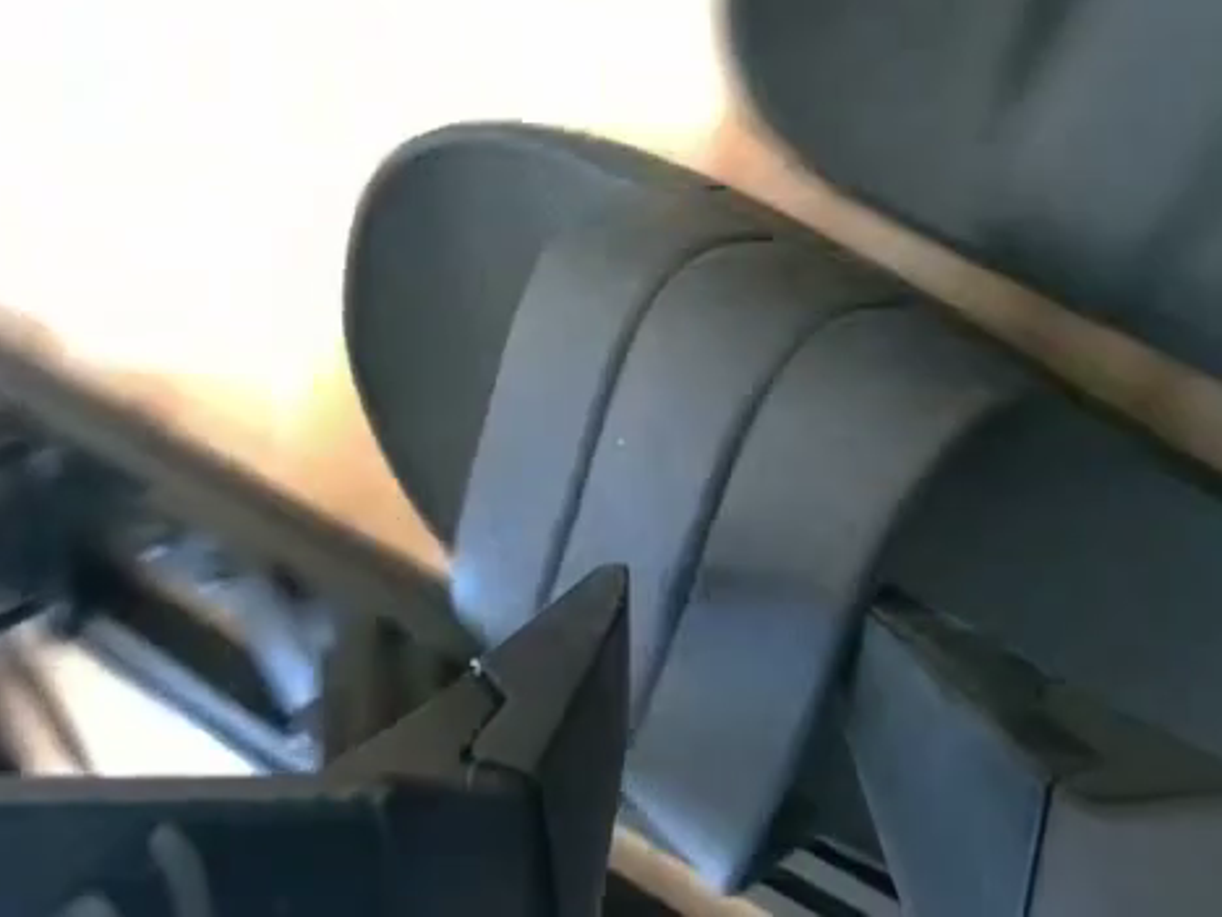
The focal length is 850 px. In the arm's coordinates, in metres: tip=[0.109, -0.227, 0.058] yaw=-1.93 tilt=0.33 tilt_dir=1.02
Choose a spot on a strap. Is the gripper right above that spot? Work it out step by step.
Strap: at (688, 549)
Going straight down, the gripper lands at: (733, 602)
Offset right in the picture ≈ -0.006 m
Offset up in the picture ≈ 0.006 m
Picture right, in the arm's axes = (cos(yaw), sin(yaw)) = (cos(-1.93), sin(-1.93)) = (-0.352, -0.936)
Picture up, in the arm's axes = (-sin(yaw), cos(yaw)) = (0.936, -0.352)
Move = offset right × picture right + offset up × picture up = -0.006 × (-0.352, -0.936) + 0.006 × (0.936, -0.352) = (0.008, 0.004) m
Target = tip + move = (0.109, -0.227) + (0.008, 0.004) = (0.117, -0.223) m
Length of the move = √(0.008² + 0.004²) = 0.009 m
Lined up (within 0.02 m)? 0.009 < 0.02, so yes
